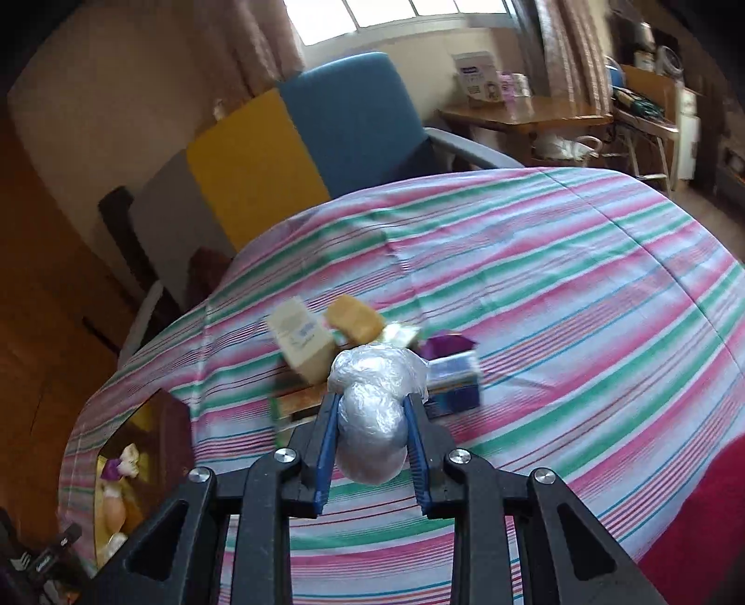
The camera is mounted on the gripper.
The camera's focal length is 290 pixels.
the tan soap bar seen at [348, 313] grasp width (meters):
0.036
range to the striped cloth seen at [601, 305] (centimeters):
23.1
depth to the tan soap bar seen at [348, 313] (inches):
11.0
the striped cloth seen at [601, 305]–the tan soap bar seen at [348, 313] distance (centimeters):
27.2
